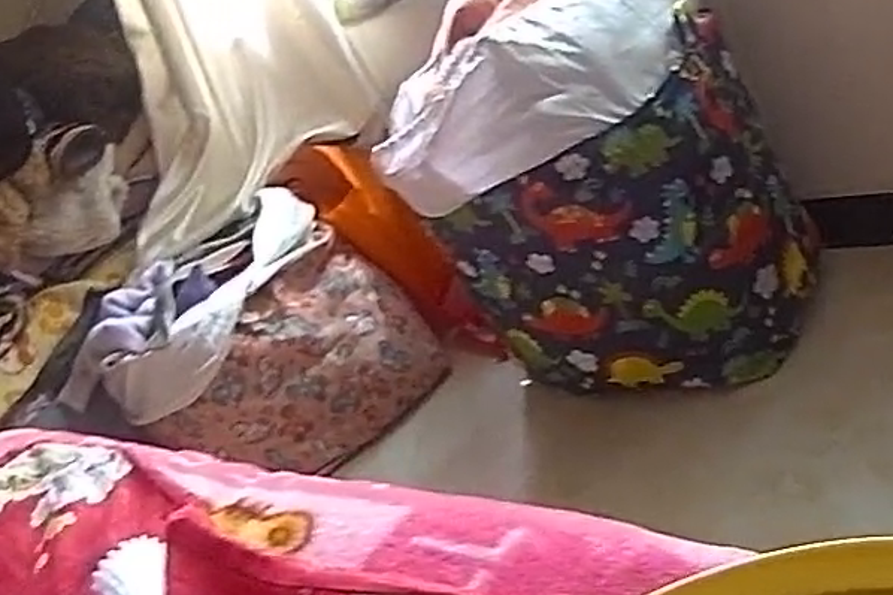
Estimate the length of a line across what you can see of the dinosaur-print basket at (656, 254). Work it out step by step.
Physical size ≈ 50.3 cm
Opposite edges: (522, 364), (771, 150)
Size in pixels = √((771 - 522)² + (364 - 150)²) = 328 px
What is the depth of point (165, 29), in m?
1.644
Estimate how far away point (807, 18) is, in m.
1.259
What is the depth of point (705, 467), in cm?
121.7
